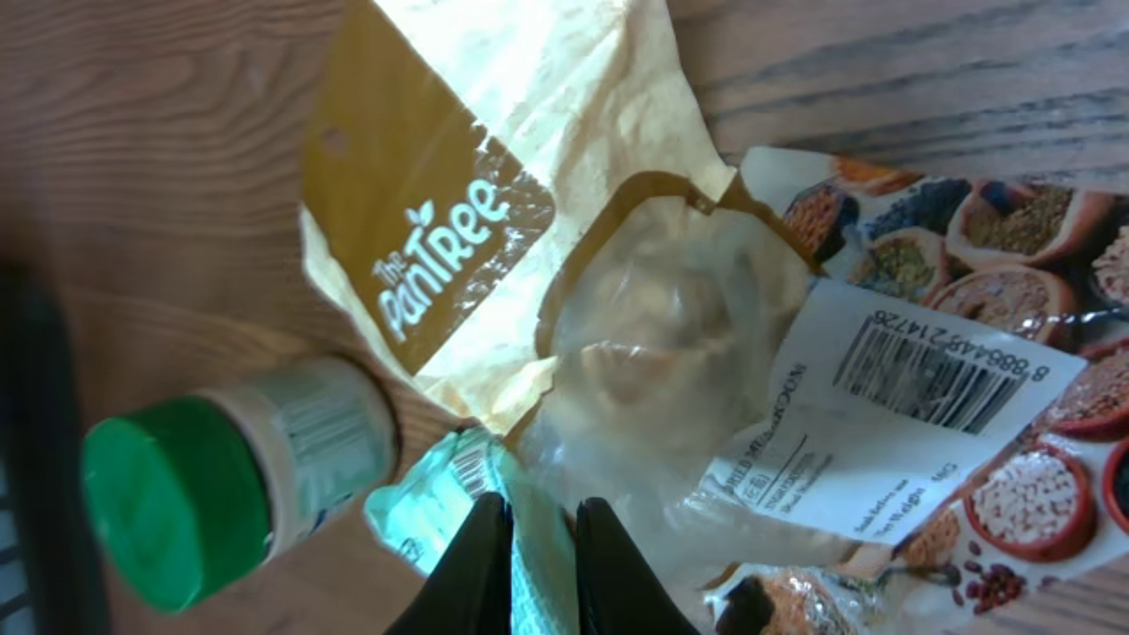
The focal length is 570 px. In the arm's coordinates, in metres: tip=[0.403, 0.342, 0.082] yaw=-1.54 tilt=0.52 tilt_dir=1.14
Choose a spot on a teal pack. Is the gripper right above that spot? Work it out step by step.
Teal pack: at (417, 510)
Spot straight below the gripper: (696, 378)
Gap right in the image ≈ -0.092 m
Gap up in the image ≈ -0.059 m
Image right, in the arm's axes = (cos(yaw), sin(yaw)) = (cos(-1.54), sin(-1.54)) = (0.031, -1.000)
Image up, in the arm's axes = (-sin(yaw), cos(yaw)) = (1.000, 0.031)
Move = gap right · image right + gap up · image up = -0.092 · (0.031, -1.000) + (-0.059) · (1.000, 0.031) = (-0.062, 0.090) m
Target = tip + move = (0.403, 0.342) + (-0.062, 0.090) = (0.341, 0.432) m
Length of the move = √((-0.062)² + 0.090²) = 0.109 m
Lined up (within 0.02 m)? 0.109 ≥ 0.02, so no
